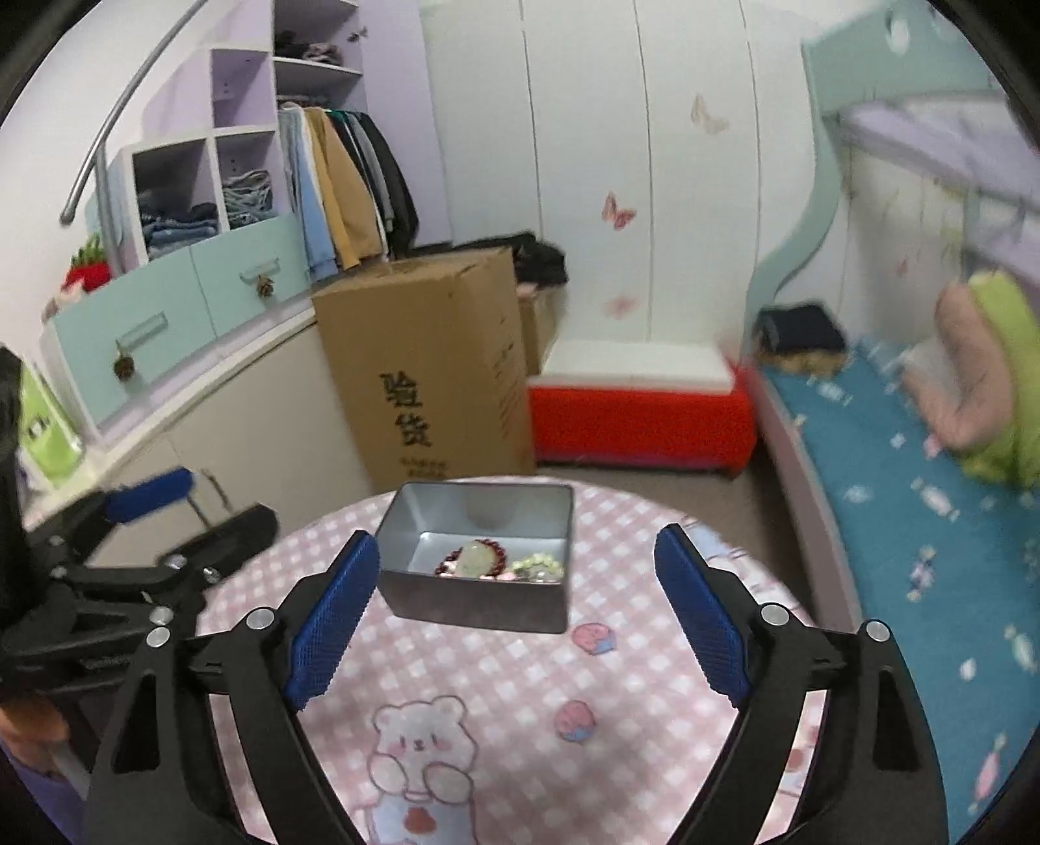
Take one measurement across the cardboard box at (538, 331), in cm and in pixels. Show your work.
Real size ≈ 28.6 cm
Opposite edges: (538, 288), (538, 374)
Size in the image = 374 − 288 = 86 px
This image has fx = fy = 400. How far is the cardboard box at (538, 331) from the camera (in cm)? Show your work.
Depth = focal length × real size / size in the image = 400 × 28.6 / 86 = 133.0 cm
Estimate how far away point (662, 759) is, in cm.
17.7
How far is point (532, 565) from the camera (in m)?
0.323
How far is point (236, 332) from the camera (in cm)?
80.8
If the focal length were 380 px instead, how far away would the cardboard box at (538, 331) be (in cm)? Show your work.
Depth = focal length × real size / size in the image = 380 × 28.6 / 86 = 126.4 cm
